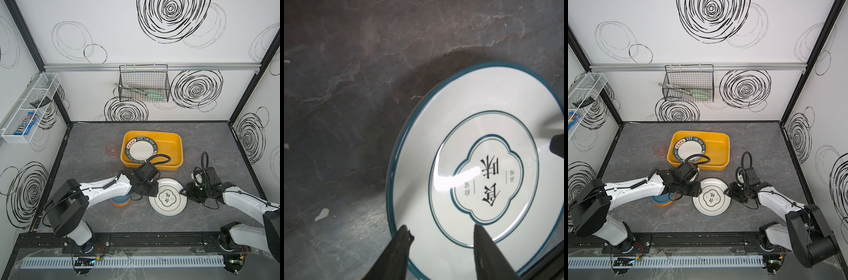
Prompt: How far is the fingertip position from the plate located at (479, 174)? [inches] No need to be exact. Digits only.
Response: 3

